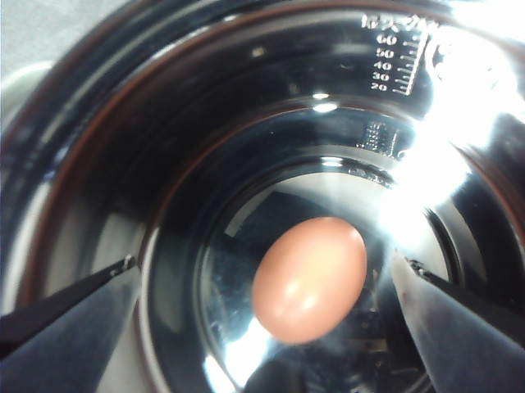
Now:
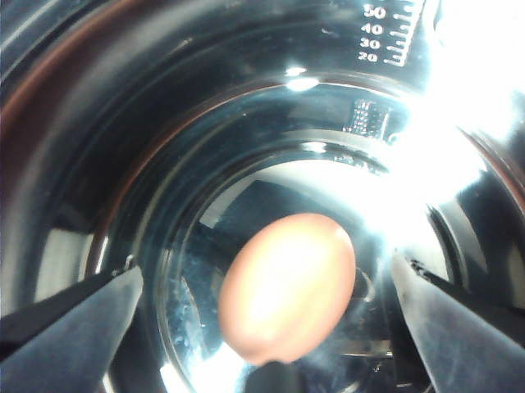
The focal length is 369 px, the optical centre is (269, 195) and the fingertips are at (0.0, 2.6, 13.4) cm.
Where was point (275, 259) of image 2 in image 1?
[298, 254]
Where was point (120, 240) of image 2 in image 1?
[166, 234]
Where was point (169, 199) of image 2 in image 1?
[207, 202]
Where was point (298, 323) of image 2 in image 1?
[317, 310]
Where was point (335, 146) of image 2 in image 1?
[350, 160]
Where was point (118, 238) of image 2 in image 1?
[165, 232]
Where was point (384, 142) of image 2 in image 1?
[393, 157]
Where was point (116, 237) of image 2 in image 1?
[163, 231]
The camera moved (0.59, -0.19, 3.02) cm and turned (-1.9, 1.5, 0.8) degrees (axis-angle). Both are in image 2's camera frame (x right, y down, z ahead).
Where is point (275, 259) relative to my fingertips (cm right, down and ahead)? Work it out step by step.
Match in image 1: (298, 254)
Lens distortion: small
Corrected for the turn = (298, 254) rotated by (1.9, -1.5, -0.8) degrees = (289, 241)
Shift in y = 241 - 259 = -18 px
Pixels from centre = 241 - 195 = 46 px
Depth = (focal length * move down - pixels from centre * move ahead) / shift = (369 * (-0.19) - 46 * 3.02) / (-18) = (-70.11 - 138.92) / (-18) = -209.03 / (-18) = 11.6 cm
Right of the camera = (x - centre x) * depth / focal length = (275 - 269) * 11.6 / 369 = 0.2 cm
Down from the camera = (y - centre y) * depth / focal length = (259 - 195) * 11.6 / 369 = 2.0 cm
From the fingertips = (right, down, depth) - fingertips = (0.2, 2.0, 11.6) - (0.0, 2.6, 13.4) = (0.2, -0.6, -1.8) cm
Between the fingers? maybe
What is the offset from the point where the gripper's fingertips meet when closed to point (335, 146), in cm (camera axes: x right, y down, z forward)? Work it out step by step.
Match in image 1: (350, 160)
Lens distortion: small
Corrected for the turn = (350, 160) rotated by (1.9, -1.5, -0.8) degrees = (340, 147)
Shift in x = 340 - 335 = 5 px, too small to triangulate
Depth by eye: about 19.5 cm
Right of the camera = (x - centre x) * depth / focal length = (335 - 269) * 19.5 / 369 = 3.5 cm
Down from the camera = (y - centre y) * depth / focal length = (146 - 195) * 19.5 / 369 = -2.6 cm
From the fingertips = (right, down, depth) - fingertips = (3.5, -2.6, 19.5) - (0.0, 2.6, 13.4) = (3.5, -5.2, 6.1) cm
Between the fingers? no
